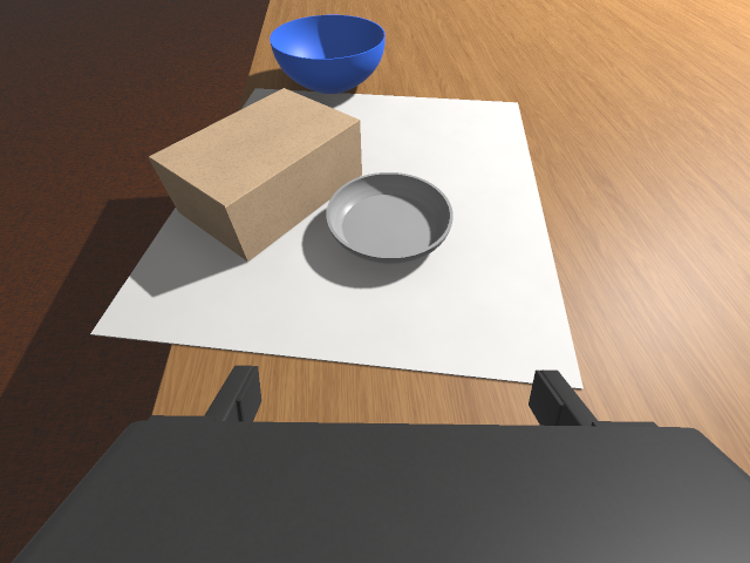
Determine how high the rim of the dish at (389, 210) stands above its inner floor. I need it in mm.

19mm

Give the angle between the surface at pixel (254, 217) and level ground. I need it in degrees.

90°

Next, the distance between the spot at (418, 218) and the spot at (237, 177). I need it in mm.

178mm

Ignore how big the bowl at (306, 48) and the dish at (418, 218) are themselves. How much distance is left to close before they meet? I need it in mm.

192mm

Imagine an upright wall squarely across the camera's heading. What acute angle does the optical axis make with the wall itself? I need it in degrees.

38°

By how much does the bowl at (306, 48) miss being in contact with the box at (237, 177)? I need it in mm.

84mm

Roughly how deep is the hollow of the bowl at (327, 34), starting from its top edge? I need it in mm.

62mm

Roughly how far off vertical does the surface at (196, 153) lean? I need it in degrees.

90°

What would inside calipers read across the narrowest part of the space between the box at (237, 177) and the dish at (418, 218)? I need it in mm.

17mm

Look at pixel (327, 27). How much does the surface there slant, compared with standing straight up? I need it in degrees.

12°

